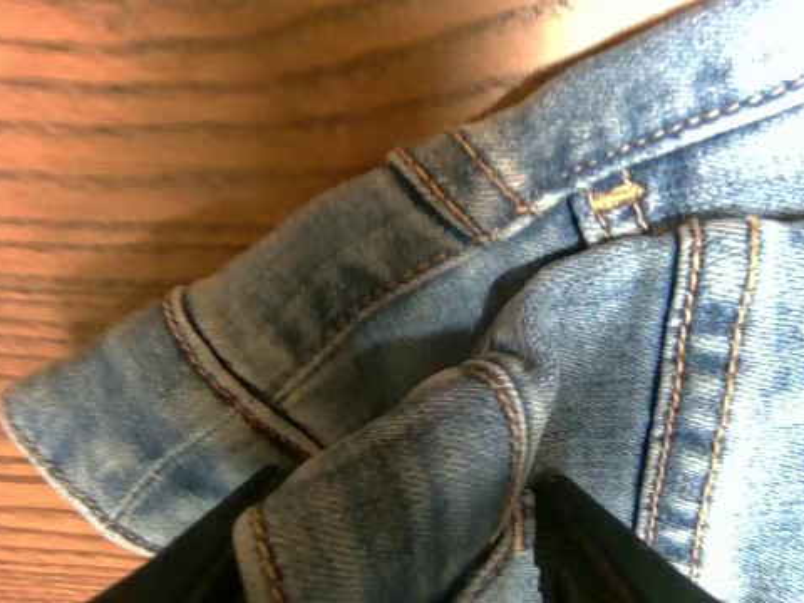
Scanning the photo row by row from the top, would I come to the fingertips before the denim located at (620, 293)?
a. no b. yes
a
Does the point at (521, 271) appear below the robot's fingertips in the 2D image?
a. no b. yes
a
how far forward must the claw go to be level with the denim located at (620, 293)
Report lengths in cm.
1.2 cm
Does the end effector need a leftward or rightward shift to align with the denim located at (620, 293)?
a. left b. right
b
